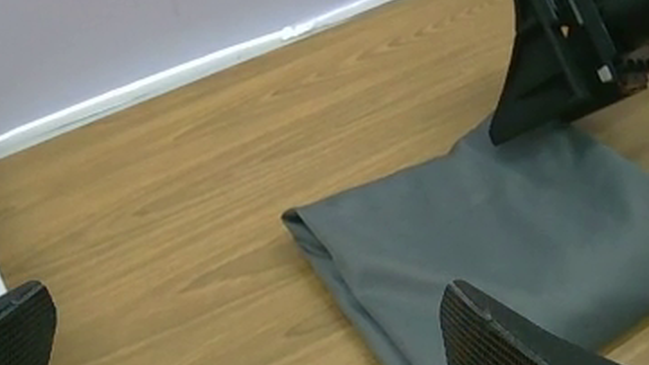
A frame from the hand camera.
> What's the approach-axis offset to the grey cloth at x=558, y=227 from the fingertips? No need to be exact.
22 cm
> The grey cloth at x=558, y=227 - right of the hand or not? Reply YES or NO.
YES
